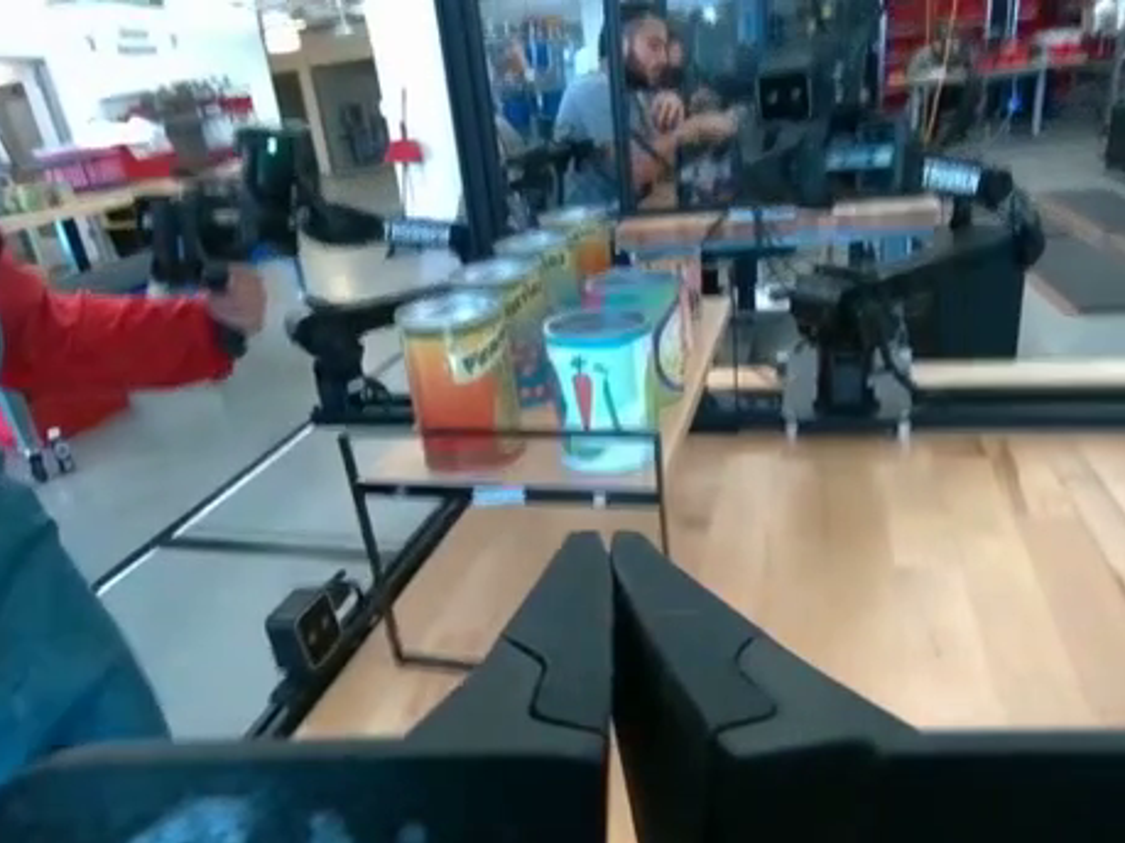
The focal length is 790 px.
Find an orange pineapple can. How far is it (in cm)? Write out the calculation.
Pixel: (452, 327)
Opposite edges: (409, 390), (513, 370)
Apparent size = sqrt((513 - 409)**2 + (390 - 370)**2) = 106 px
Physical size ~ 6.4 cm
Distance = focal length * physical size / apparent size = 790 * 6.4 / 106 = 47.7 cm
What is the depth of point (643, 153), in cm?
206.9
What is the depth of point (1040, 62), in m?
4.502
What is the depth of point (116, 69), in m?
4.140
